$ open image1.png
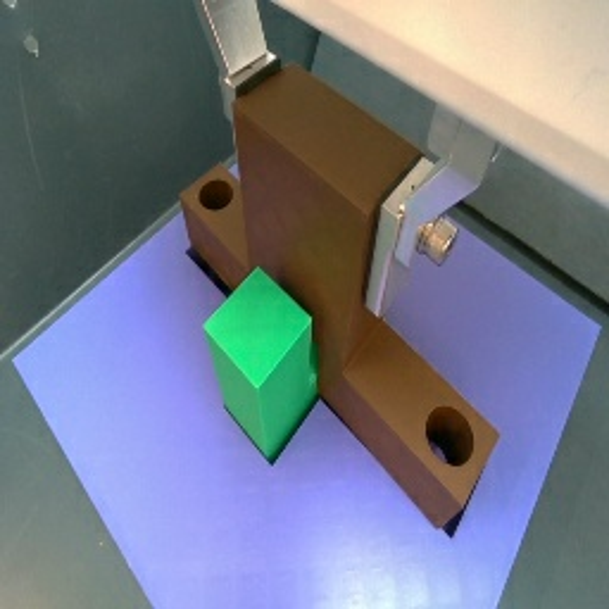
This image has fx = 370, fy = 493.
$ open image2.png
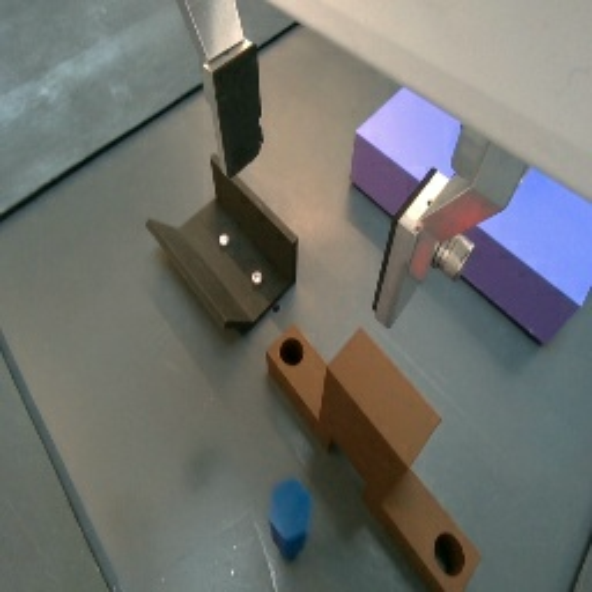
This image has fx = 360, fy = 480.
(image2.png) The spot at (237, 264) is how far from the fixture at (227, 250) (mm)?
17 mm
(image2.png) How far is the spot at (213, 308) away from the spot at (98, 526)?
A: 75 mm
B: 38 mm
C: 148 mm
C
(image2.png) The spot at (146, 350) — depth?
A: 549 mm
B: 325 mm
B
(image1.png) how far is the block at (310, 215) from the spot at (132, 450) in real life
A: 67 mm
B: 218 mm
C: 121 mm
C
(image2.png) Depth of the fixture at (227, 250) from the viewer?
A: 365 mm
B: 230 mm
A
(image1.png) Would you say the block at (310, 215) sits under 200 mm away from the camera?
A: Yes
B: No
A
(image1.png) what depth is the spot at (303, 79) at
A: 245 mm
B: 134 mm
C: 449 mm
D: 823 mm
B
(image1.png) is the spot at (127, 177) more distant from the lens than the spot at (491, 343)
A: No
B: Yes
B
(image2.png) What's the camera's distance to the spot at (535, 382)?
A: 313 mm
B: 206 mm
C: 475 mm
A
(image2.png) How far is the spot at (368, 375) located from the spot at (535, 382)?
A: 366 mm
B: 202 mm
B
